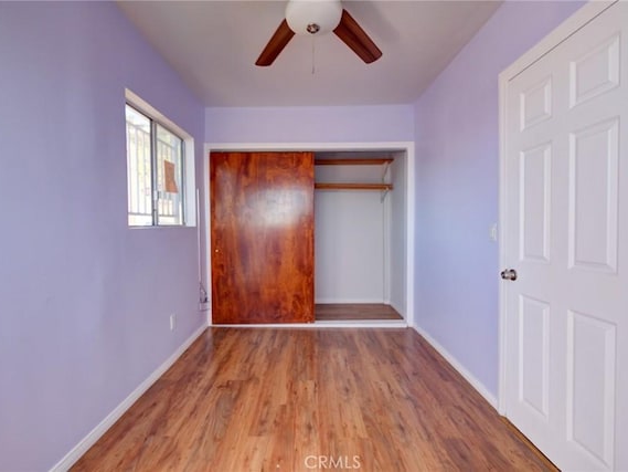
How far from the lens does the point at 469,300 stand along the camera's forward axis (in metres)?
2.40

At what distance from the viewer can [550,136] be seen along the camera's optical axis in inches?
61.3

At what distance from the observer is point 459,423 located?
1875 mm

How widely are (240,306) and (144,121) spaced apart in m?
2.21

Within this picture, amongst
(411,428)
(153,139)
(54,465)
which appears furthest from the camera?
(153,139)

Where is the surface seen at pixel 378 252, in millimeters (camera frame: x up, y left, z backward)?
(-256, -995, -4868)

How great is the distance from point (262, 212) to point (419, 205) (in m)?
1.82

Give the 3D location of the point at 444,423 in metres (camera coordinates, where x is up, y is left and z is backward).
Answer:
(-1.12, -0.78, -1.88)

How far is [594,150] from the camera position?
51.7 inches

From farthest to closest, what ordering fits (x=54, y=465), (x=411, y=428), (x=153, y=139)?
(x=153, y=139), (x=411, y=428), (x=54, y=465)

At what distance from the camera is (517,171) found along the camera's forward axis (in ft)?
5.96

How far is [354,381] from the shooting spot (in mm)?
2382

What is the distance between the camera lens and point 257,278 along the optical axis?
12.3 feet

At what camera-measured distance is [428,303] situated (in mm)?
3271

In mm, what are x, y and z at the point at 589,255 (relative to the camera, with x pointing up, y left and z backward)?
(-84, -1173, -1340)

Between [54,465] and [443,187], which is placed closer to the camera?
[54,465]

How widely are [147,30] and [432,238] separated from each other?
2952mm

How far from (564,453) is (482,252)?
1170 millimetres

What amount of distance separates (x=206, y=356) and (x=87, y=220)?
1.69 metres

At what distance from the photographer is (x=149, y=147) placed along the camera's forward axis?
260cm

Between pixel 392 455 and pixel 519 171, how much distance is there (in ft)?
5.55

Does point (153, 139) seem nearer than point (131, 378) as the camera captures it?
No

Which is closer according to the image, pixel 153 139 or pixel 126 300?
pixel 126 300
